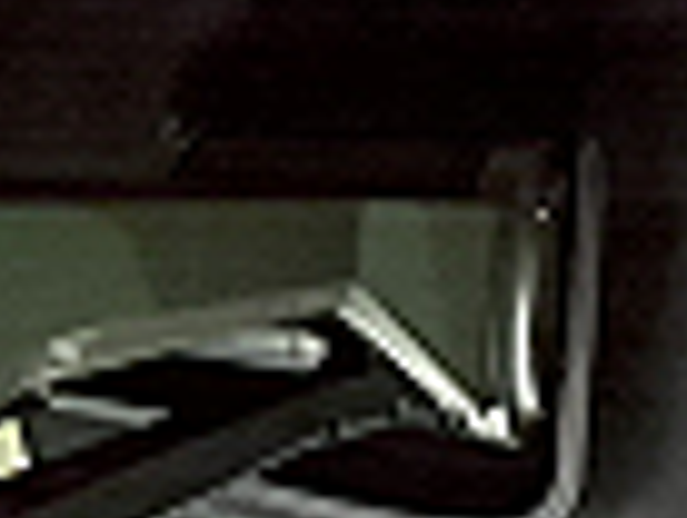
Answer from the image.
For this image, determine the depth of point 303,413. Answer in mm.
247 millimetres
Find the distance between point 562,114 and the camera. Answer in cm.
35 centimetres
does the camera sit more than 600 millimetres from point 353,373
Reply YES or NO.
NO
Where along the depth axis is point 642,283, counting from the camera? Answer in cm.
34 centimetres
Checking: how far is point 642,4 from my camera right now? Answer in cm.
34 centimetres
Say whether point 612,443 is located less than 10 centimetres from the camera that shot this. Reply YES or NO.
NO
